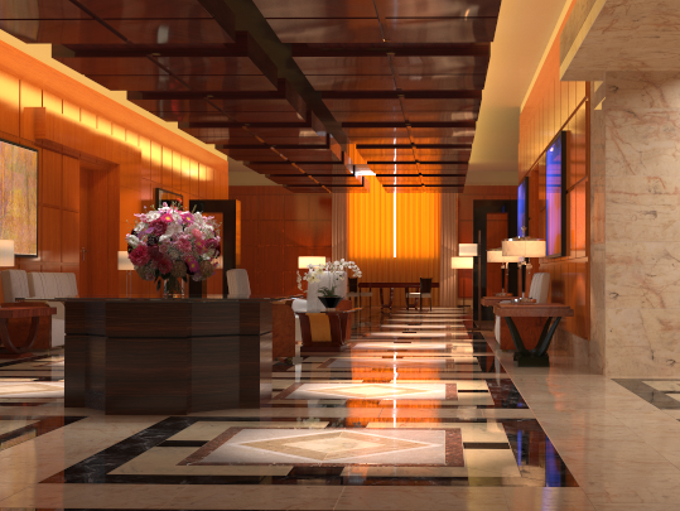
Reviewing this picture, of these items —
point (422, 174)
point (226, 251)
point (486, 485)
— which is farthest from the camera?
point (422, 174)

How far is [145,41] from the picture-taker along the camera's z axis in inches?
456

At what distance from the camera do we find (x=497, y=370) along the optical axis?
34.5 feet

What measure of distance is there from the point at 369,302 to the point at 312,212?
3.31 m

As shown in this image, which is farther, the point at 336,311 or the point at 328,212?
the point at 328,212

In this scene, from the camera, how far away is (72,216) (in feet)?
55.3

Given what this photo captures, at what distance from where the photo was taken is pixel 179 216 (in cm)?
769

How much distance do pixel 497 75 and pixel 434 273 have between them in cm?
1674

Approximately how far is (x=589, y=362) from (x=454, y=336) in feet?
19.1

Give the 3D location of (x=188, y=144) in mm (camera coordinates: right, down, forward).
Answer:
(-3243, -2389, 24389)

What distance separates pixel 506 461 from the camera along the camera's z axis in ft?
17.3

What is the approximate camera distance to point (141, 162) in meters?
20.6

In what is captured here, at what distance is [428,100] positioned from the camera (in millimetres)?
15128

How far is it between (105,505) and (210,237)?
3.80m

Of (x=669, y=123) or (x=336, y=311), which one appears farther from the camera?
(x=336, y=311)

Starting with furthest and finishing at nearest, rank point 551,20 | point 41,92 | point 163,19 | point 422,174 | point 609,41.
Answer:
point 422,174 > point 41,92 > point 551,20 > point 163,19 > point 609,41

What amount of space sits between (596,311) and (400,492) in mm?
6368

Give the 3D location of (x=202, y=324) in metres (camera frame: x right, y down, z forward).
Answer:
(-0.89, 0.45, 7.34)

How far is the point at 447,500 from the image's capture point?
4.36m

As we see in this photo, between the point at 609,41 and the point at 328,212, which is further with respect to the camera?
the point at 328,212

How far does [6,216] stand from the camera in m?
14.2

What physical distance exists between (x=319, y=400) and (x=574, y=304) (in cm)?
475

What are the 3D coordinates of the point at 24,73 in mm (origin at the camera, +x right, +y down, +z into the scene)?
(-4134, -2388, 15058)
